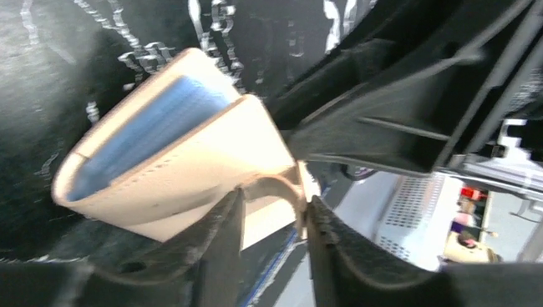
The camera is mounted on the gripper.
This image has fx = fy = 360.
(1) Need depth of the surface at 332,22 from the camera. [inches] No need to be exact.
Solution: It's about 12 inches away.
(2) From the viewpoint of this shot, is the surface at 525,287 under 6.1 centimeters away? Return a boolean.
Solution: True
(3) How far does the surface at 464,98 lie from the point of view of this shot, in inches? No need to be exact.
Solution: Somewhere near 6 inches.
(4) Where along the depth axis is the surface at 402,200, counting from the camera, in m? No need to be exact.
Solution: That's 0.79 meters.
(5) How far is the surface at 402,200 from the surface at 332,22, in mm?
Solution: Just about 590 millimeters.
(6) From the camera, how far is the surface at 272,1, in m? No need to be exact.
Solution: Close to 0.22 meters.
